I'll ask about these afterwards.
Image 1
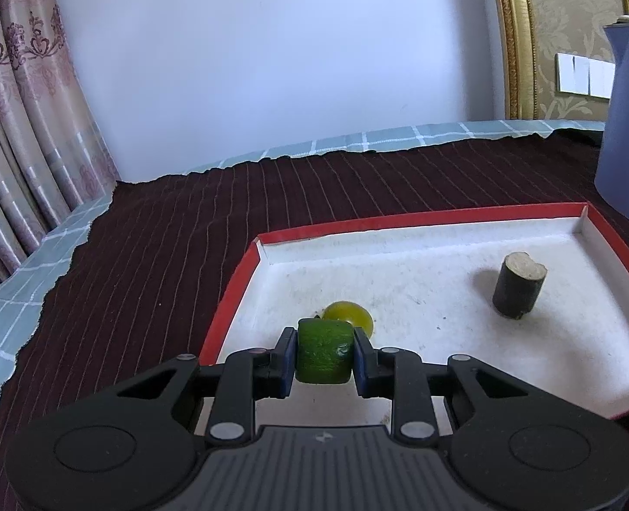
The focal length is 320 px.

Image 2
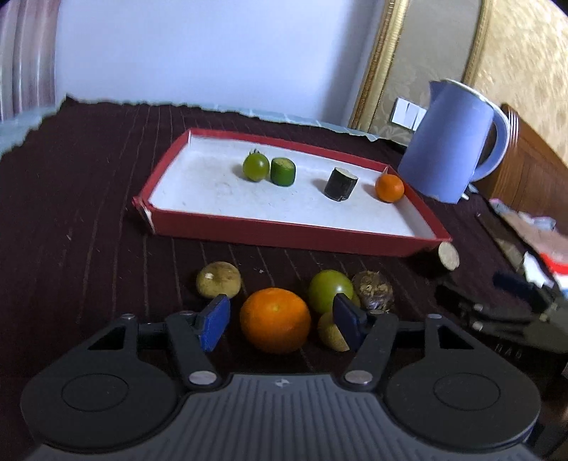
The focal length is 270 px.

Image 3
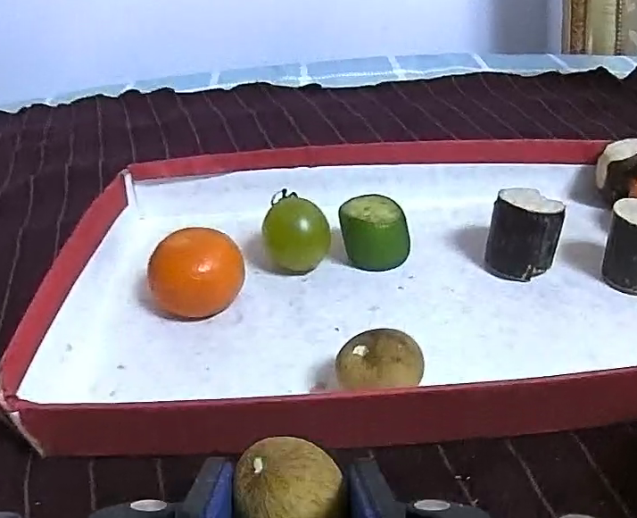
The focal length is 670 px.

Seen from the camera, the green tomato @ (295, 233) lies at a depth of 30.5 cm.
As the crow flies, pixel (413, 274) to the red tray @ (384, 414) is 11.2 cm.
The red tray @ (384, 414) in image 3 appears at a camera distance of 20.7 cm.
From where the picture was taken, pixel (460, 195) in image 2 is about 44.9 cm away.
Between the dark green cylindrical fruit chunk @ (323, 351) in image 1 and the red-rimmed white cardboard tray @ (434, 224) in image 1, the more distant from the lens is the red-rimmed white cardboard tray.
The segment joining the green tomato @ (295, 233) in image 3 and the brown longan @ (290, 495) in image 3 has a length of 18.5 cm.
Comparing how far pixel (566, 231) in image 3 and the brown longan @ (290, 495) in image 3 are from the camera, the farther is pixel (566, 231) in image 3.
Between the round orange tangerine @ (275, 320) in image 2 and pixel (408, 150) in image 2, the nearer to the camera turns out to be the round orange tangerine @ (275, 320) in image 2.
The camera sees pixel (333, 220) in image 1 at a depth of 33.9 cm.
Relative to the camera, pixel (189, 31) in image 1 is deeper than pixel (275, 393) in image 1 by 56.2 cm.
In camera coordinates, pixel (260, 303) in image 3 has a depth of 29.8 cm.
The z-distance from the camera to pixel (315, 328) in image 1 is 13.8 cm.
